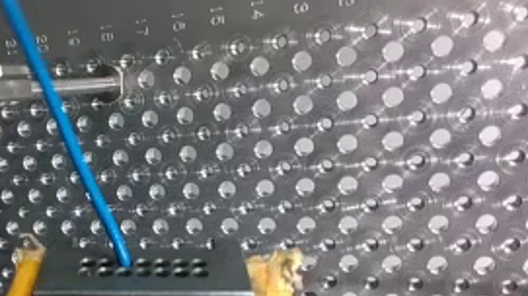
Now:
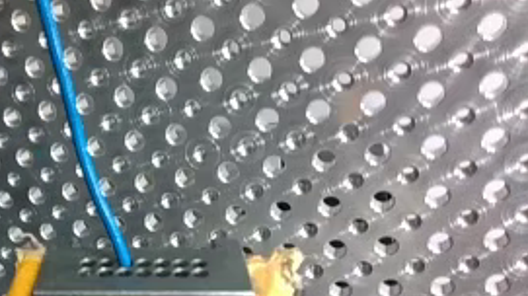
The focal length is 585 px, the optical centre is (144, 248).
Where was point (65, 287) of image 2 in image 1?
on the gripper
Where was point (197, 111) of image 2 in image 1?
out of view
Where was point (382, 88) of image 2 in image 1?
out of view
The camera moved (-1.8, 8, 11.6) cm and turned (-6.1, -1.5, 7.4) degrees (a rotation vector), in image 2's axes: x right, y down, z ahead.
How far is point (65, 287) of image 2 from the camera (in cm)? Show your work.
Same point in image 1: it moves with the camera, so can't triangulate
Depth by eye ≈ 10.8 cm
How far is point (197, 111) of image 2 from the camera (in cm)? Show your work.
Same point in image 1: out of view, so can't triangulate
Depth by eye ≈ 26.0 cm
